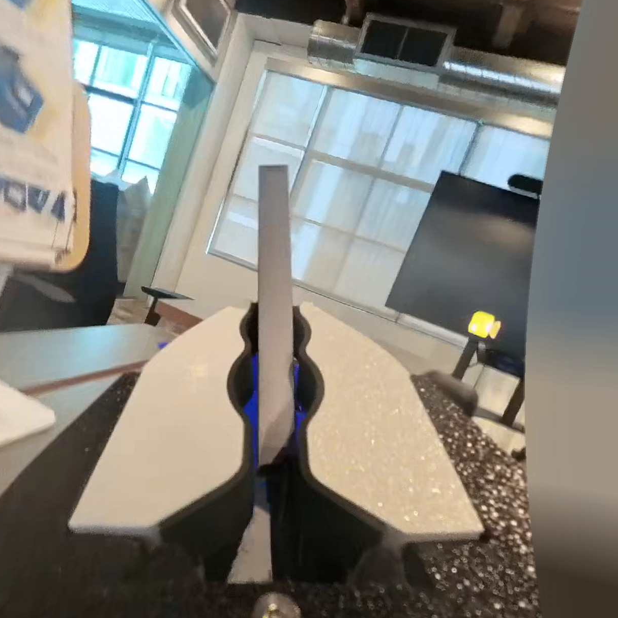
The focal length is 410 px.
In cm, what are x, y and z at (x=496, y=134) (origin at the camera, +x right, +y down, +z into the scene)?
(172.3, -162.1, 416.9)

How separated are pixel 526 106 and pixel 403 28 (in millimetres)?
1172

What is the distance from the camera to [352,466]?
0.073 m

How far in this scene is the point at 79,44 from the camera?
4944 millimetres

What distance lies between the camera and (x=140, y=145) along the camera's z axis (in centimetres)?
485.8

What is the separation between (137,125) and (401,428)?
5.664 metres

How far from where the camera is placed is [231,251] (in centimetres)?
468.0

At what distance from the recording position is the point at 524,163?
13.550ft

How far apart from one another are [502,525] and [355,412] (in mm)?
31

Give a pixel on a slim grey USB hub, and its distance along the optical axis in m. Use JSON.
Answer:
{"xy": [275, 258], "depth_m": 0.123}

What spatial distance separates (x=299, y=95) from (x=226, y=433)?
4.990m

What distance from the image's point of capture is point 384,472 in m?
0.072

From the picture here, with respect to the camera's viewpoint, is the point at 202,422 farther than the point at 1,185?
No

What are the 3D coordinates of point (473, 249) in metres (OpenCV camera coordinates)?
(1.045, -0.370, 2.816)

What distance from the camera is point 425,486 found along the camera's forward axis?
0.070 meters

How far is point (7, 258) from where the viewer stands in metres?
0.382

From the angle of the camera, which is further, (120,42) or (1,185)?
(120,42)

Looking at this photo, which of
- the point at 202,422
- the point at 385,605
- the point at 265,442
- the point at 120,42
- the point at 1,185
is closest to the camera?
the point at 385,605
